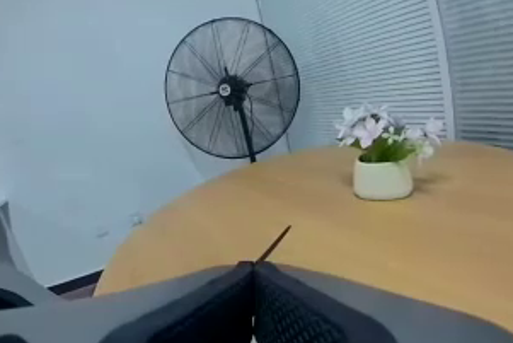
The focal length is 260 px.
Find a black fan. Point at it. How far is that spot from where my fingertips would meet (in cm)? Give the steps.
Where the fingertips would meet: at (237, 256), depth ≈ 10.7 cm
Black fan: at (232, 75), depth ≈ 141.8 cm
Ahead = object depth − fingertip depth = 141.8 − 10.7 = 131.1 cm
Right of the fingertips ≈ -11.2 cm
Down from the fingertips ≈ -38.7 cm
Straight-line distance = √(ahead² + right² + down²) = √(131.1² + (-11.2)² + (-38.7)²) = 137.2 cm
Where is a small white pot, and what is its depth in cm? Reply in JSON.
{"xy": [379, 181], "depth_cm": 48.2}
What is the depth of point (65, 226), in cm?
144.2
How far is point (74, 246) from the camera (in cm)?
146.7
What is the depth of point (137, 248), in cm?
49.1
